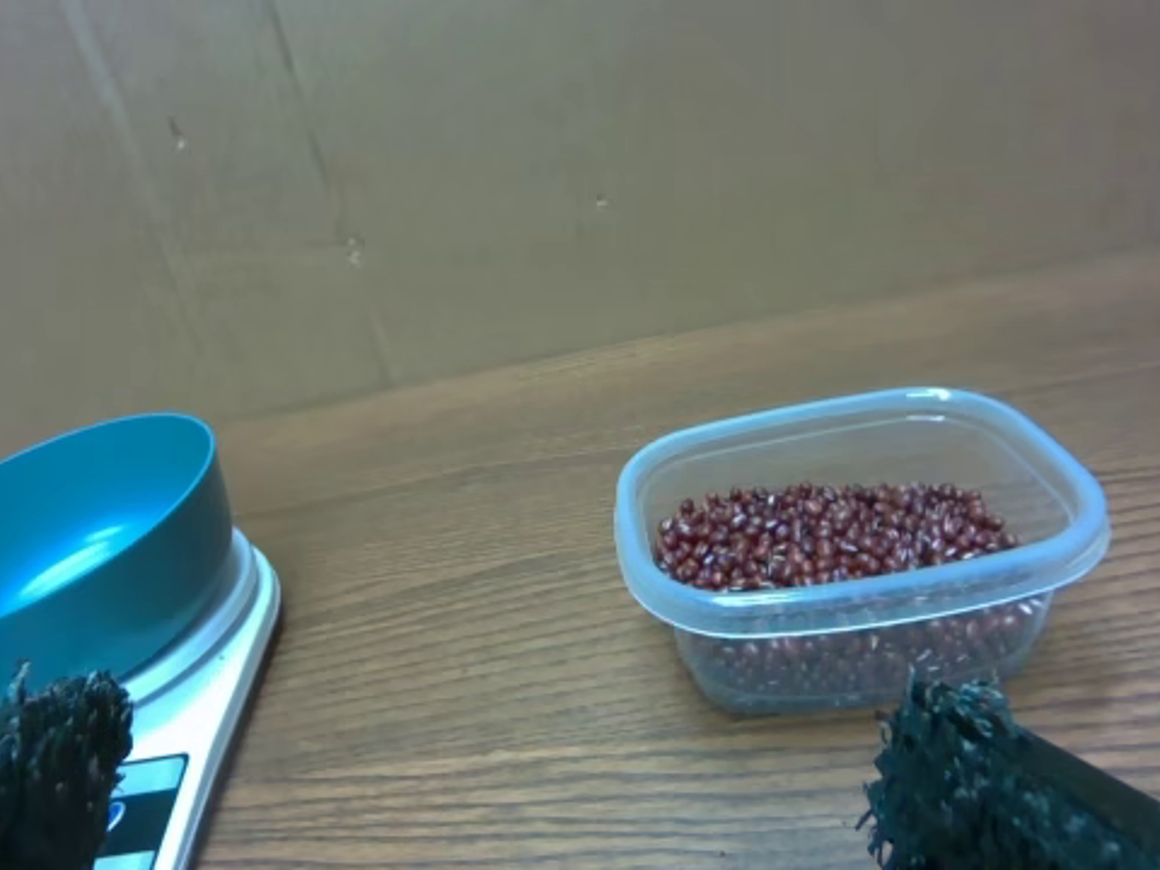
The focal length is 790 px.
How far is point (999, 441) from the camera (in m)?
0.301
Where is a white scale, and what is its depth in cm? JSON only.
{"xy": [189, 689], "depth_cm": 34.4}
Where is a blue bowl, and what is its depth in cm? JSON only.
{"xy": [71, 588], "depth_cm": 29.3}
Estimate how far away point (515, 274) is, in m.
0.602
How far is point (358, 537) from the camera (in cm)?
46.5
